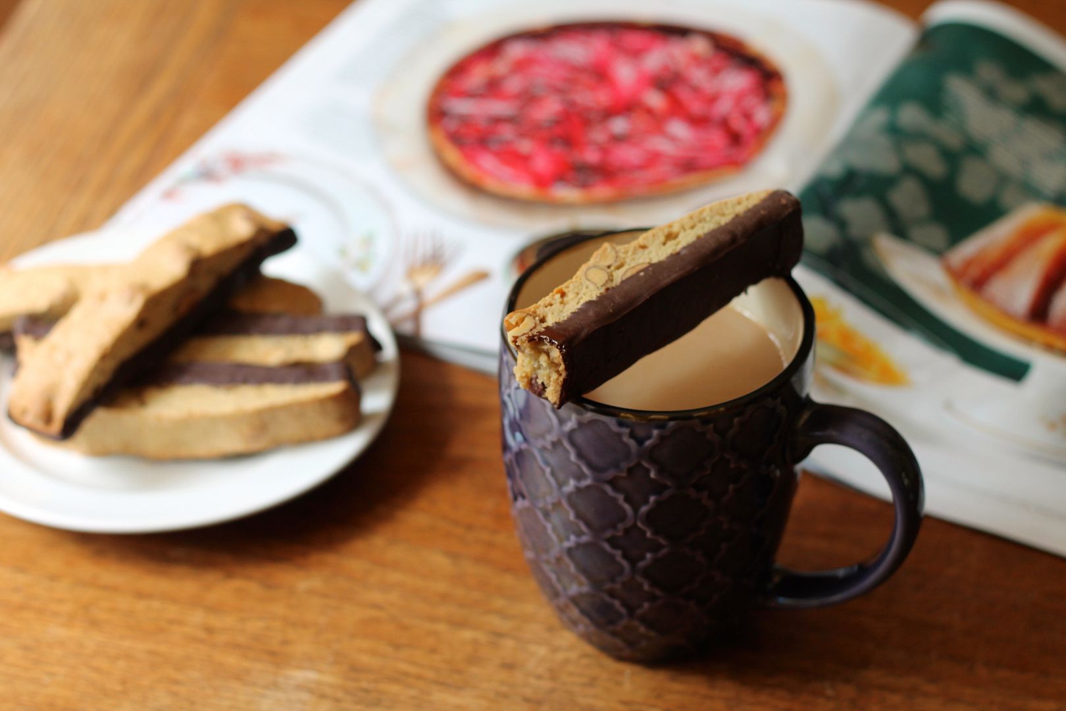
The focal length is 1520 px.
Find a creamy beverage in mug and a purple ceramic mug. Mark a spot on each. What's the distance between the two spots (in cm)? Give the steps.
Creamy beverage in mug: pixel (685, 358), depth ≈ 44.0 cm
Purple ceramic mug: pixel (685, 495), depth ≈ 41.9 cm
Gap in the image plane ≈ 3.7 cm
Depth gap = 44.0 − 41.9 = 2.1 cm
Straight-line distance = √(gap in the image plane² + depth gap²) = √(3.7² + 2.1²) = 4.3 cm
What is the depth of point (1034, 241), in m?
0.631
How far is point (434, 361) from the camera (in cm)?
57.9
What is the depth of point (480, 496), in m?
0.532
